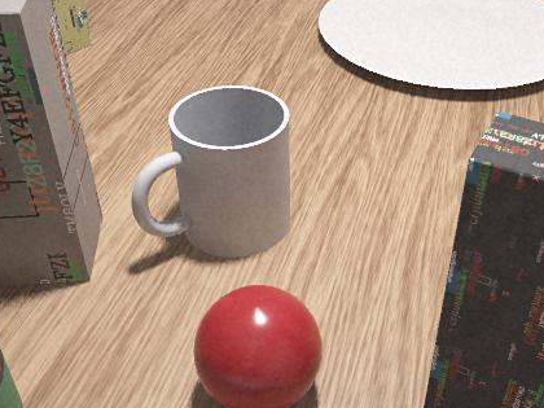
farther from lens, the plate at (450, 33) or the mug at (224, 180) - the plate
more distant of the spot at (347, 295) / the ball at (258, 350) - the spot at (347, 295)
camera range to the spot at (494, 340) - 0.307 m
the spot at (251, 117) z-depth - 0.486 m
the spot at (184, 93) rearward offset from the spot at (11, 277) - 0.189 m
